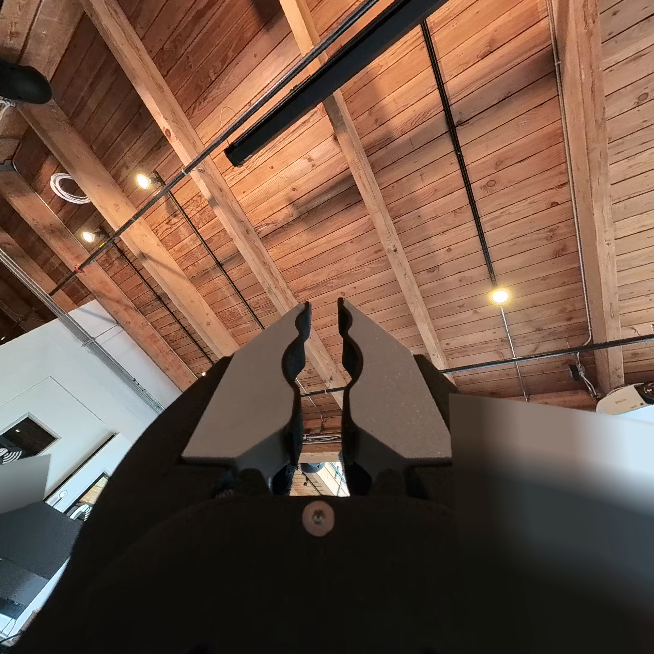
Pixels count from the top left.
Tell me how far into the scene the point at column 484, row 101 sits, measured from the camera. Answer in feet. 5.7 feet
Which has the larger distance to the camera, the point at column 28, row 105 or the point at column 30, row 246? the point at column 30, row 246
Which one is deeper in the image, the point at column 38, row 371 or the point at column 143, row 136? the point at column 38, row 371
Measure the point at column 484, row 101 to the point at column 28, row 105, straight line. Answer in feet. 12.5 feet
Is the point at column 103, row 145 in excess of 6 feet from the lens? yes
